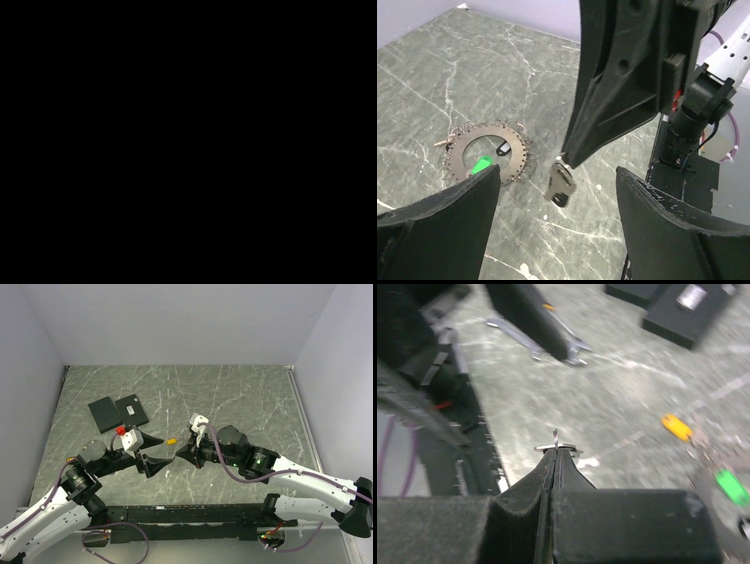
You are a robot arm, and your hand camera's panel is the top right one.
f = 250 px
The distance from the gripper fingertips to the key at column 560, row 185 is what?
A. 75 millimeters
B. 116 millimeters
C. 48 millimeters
C.
